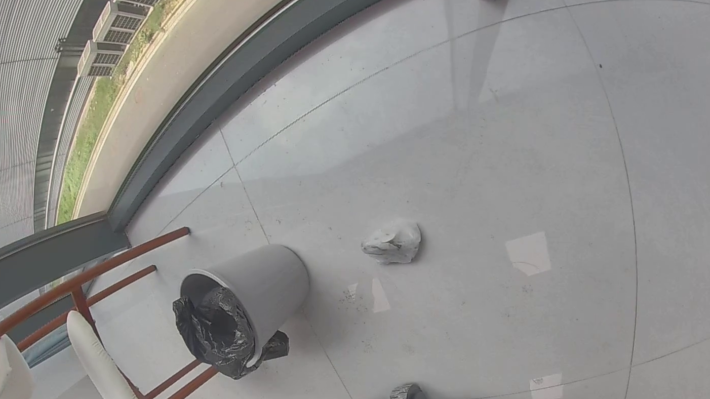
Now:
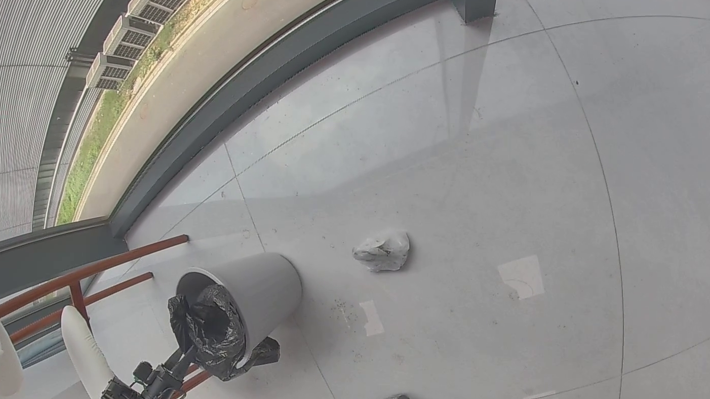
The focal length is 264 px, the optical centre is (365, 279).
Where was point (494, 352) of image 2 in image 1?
[505, 343]
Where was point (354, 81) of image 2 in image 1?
[358, 60]
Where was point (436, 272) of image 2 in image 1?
[447, 264]
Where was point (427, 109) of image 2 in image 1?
[438, 90]
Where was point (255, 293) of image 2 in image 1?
[261, 291]
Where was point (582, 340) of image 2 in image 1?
[594, 332]
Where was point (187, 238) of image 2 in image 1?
[188, 230]
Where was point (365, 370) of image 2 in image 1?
[375, 359]
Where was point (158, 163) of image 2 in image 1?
[153, 154]
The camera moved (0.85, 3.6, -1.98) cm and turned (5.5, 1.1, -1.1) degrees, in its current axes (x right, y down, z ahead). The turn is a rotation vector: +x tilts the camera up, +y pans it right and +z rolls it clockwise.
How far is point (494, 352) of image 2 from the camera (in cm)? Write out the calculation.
Match in image 1: (505, 343)
Lens distortion: too large to triangulate
Depth by eye ≈ 55.0 cm
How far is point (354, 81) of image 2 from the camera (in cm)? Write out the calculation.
Match in image 1: (358, 60)
Lens distortion: too large to triangulate
Depth by eye ≈ 45.8 cm
